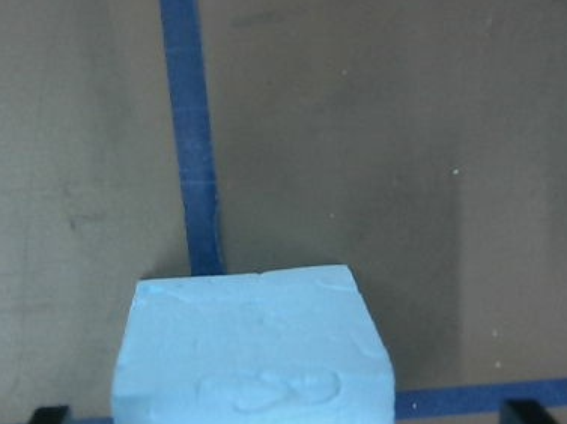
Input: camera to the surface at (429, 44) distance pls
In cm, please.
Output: 18.5 cm
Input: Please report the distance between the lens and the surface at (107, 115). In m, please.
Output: 0.185 m
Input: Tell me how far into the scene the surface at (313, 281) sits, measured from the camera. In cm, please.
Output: 19.1 cm
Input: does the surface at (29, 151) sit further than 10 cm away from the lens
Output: Yep
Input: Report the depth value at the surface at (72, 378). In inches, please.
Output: 8.3 in
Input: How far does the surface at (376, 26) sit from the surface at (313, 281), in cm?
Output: 7.0 cm
